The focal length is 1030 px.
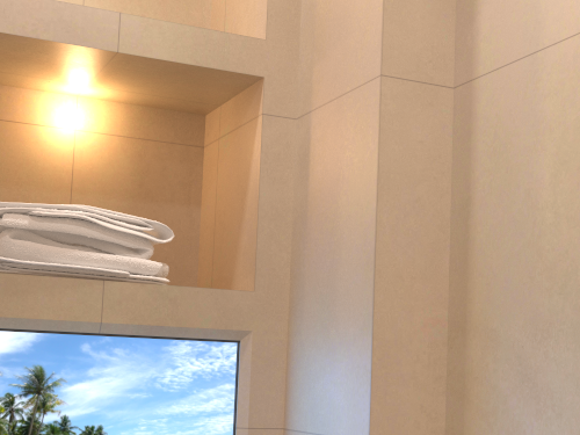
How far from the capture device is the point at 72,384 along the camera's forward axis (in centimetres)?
193

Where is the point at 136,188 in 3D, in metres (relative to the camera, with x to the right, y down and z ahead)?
(-0.35, -0.07, 2.40)

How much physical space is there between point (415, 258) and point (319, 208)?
277 mm

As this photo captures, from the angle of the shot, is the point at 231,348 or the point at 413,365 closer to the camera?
the point at 413,365

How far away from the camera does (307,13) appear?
85.0 inches

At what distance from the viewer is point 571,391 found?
148 centimetres

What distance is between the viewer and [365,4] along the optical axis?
6.25 ft

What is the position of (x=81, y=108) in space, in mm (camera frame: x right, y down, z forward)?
(-471, -246, 2369)

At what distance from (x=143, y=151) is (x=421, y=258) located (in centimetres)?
86

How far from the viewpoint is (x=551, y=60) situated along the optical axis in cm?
161

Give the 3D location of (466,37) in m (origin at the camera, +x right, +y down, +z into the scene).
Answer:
(0.32, -0.32, 1.85)

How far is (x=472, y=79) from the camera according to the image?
1.82 meters

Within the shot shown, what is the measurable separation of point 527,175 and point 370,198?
295 millimetres

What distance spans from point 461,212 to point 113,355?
0.71 m

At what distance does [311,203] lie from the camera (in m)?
2.05

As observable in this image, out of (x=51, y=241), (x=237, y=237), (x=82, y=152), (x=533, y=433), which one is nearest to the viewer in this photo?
(x=533, y=433)

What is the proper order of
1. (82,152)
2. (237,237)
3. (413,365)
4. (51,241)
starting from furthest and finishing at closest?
(82,152), (237,237), (51,241), (413,365)

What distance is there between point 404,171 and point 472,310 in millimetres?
274

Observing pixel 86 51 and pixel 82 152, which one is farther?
pixel 82 152

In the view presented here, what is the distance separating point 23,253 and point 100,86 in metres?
0.50

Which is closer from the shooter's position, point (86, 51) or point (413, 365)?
point (413, 365)

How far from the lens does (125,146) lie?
2.40 meters

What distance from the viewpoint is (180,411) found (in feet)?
6.58
